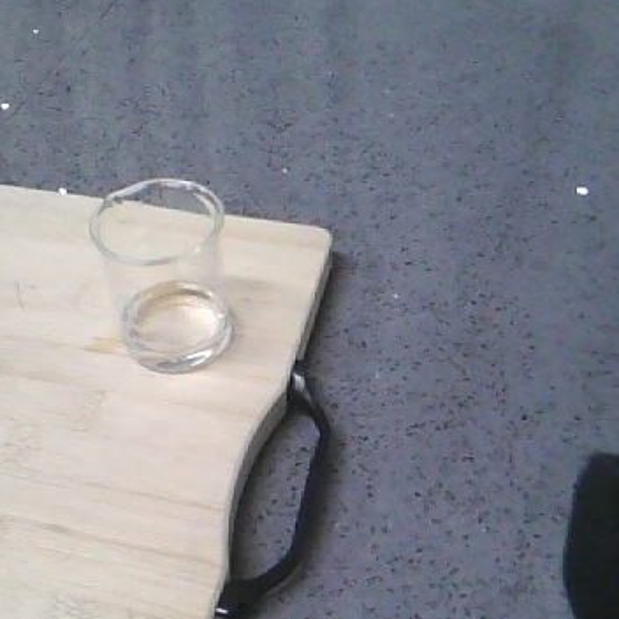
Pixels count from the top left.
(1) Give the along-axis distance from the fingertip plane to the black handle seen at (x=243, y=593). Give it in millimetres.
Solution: Close to 122 millimetres.
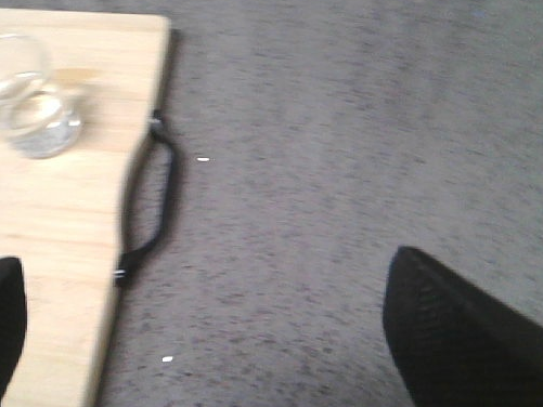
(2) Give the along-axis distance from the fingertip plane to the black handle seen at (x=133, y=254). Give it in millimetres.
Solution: Close to 149 millimetres.
